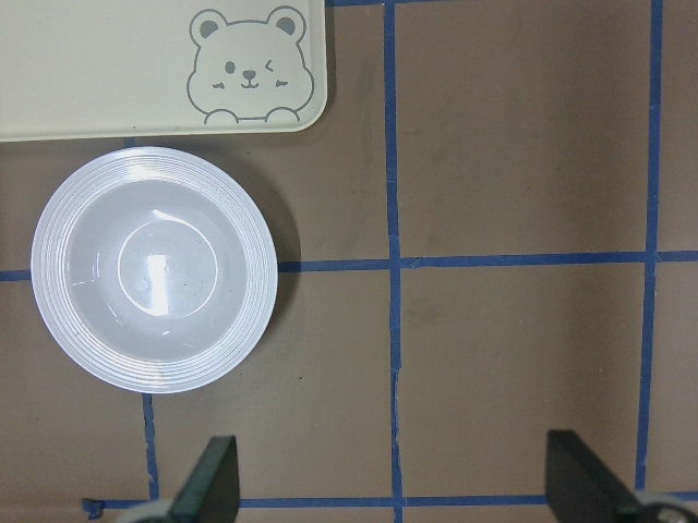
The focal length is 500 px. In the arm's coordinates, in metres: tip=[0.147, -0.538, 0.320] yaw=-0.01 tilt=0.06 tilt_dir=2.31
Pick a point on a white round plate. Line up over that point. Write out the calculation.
White round plate: at (154, 258)
Where the gripper would land: (378, 304)
Error right in the image ≈ -0.211 m
Error up in the image ≈ 0.048 m
Image right, in the arm's axes = (cos(yaw), sin(yaw)) = (cos(-0.01), sin(-0.01)) = (1.000, -0.010)
Image up, in the arm's axes = (-sin(yaw), cos(yaw)) = (0.010, 1.000)
Move = error right × image right + error up × image up = -0.211 × (1.000, -0.010) + 0.048 × (0.010, 1.000) = (-0.211, 0.050) m
Goal = tip + move = (0.147, -0.538) + (-0.211, 0.050) = (-0.064, -0.488) m
Length of the move = √((-0.211)² + 0.050²) = 0.217 m
Lined up before the move (within 0.02 m)? 0.217 ≥ 0.02, so no
